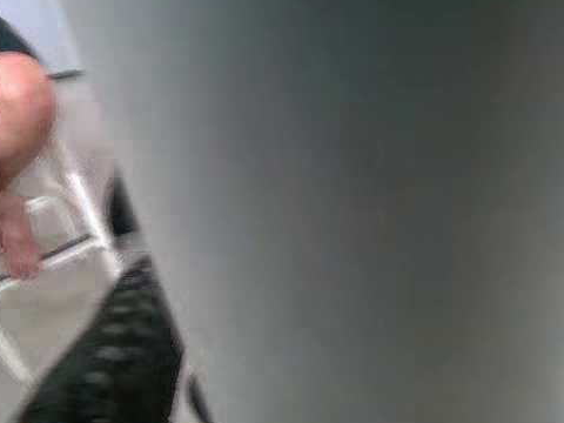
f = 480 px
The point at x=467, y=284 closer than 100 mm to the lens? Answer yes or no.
yes
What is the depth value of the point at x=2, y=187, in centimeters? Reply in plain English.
The point at x=2, y=187 is at a depth of 81.4 cm.
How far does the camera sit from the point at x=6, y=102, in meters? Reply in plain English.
The camera is separated from the point at x=6, y=102 by 0.797 m.
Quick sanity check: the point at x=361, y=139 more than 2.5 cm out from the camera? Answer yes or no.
yes
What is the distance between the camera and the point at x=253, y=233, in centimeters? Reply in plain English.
The range from the camera to the point at x=253, y=233 is 5.0 cm.
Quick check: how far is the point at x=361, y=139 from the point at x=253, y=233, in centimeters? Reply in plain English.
Measured in 3D, the distance from the point at x=361, y=139 to the point at x=253, y=233 is 1.5 cm.
